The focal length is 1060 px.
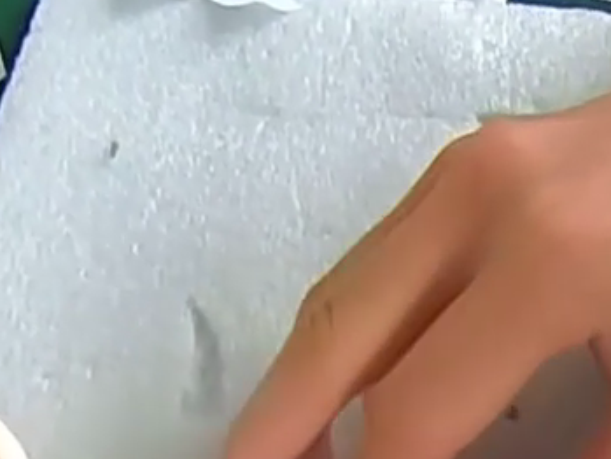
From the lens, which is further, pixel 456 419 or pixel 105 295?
pixel 105 295

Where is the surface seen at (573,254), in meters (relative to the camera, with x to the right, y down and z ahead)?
(0.045, 0.004, 0.175)

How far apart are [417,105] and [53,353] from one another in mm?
125

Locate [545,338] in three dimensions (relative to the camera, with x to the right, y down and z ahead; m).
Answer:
(0.041, 0.019, 0.179)

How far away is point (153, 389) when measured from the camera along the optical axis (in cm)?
26.4

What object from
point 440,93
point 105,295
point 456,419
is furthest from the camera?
point 440,93

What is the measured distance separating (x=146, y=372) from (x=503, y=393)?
0.376 ft

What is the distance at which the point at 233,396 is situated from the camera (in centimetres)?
25.8

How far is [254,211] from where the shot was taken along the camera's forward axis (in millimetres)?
294

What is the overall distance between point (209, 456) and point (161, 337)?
0.038 m

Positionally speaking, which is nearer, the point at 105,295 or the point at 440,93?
the point at 105,295

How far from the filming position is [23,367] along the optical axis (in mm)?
268

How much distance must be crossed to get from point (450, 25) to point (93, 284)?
134 millimetres

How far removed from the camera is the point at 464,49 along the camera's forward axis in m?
0.324

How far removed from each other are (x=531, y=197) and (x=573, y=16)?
0.168 m

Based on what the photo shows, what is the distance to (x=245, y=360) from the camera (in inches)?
10.43

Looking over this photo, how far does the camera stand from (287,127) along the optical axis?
312 mm

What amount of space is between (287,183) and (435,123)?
47 millimetres

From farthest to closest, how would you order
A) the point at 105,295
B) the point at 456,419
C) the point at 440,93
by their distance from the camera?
1. the point at 440,93
2. the point at 105,295
3. the point at 456,419

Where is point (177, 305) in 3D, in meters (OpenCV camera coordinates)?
(-0.033, 0.020, 0.278)

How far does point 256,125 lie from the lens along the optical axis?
0.314 metres

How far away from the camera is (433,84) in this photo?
12.47 inches

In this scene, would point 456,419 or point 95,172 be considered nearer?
point 456,419
